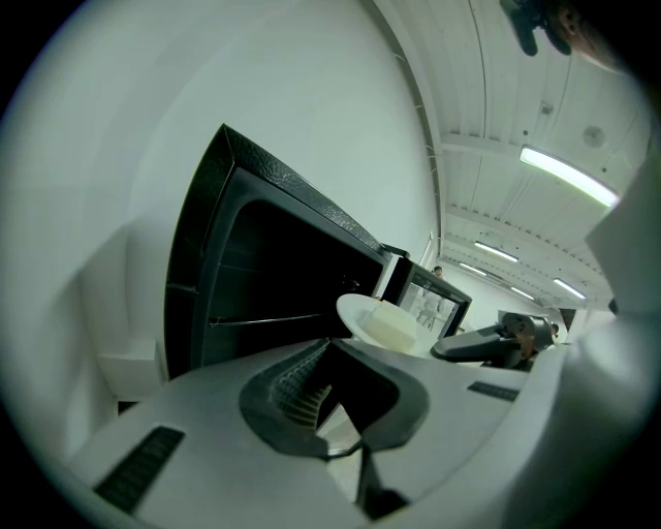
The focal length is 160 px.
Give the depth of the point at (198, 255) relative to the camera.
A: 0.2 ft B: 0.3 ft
B
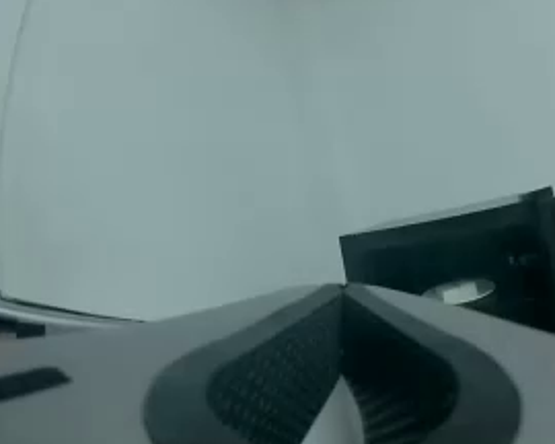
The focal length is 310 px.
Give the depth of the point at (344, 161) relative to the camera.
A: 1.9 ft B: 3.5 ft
B
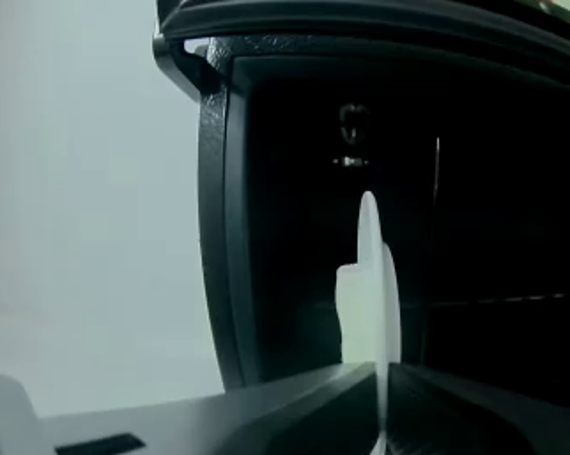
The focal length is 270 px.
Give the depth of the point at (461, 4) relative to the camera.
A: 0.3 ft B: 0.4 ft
A
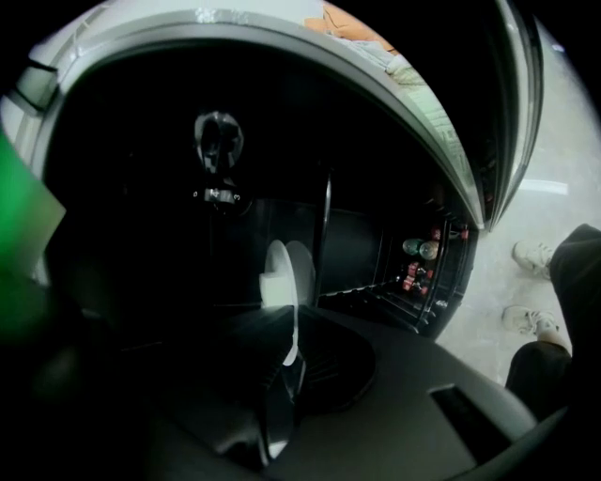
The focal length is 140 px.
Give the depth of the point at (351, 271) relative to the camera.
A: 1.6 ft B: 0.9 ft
A
